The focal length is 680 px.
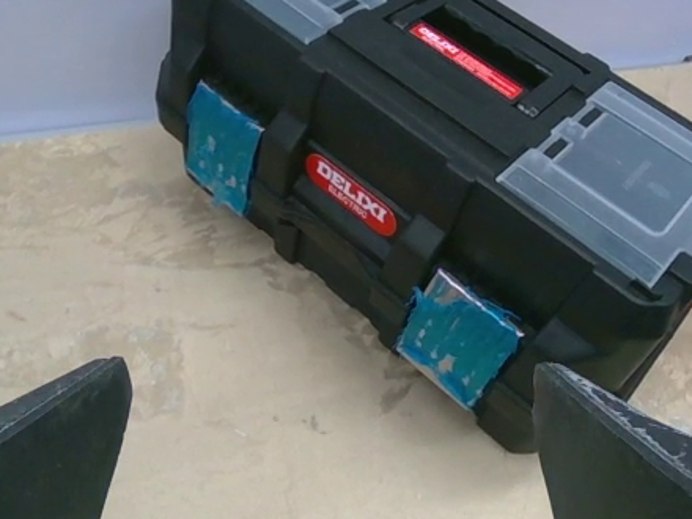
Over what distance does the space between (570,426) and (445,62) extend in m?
0.356

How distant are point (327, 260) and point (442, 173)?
0.560 feet

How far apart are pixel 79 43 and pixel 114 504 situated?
1.266 ft

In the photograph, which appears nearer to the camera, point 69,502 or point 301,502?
point 69,502

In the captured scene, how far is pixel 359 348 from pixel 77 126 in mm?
344

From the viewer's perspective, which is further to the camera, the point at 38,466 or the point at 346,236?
the point at 346,236

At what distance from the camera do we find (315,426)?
1.641 feet

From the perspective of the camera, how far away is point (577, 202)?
0.382 m

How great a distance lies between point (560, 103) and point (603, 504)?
37.3 centimetres

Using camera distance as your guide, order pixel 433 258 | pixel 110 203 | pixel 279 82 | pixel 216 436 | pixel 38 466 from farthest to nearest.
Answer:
pixel 110 203 → pixel 216 436 → pixel 279 82 → pixel 433 258 → pixel 38 466

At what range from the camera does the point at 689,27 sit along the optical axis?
839 mm

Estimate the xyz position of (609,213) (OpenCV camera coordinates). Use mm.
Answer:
(150, -26, 381)

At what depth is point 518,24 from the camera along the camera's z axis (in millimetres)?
484

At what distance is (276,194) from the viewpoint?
481mm

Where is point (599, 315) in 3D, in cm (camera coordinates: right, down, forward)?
(13.8, 3.0, 36.3)

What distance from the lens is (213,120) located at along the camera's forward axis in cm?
48.6

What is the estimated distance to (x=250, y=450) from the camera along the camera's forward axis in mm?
483

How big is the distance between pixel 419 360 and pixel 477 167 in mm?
142

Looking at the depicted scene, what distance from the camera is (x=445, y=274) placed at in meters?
0.416

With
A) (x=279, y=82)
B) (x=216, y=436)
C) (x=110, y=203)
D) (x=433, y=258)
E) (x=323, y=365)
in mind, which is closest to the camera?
(x=433, y=258)

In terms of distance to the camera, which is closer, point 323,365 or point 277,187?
point 277,187

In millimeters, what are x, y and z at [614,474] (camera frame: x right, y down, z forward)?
(41, 32, 101)

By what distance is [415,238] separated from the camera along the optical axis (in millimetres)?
415
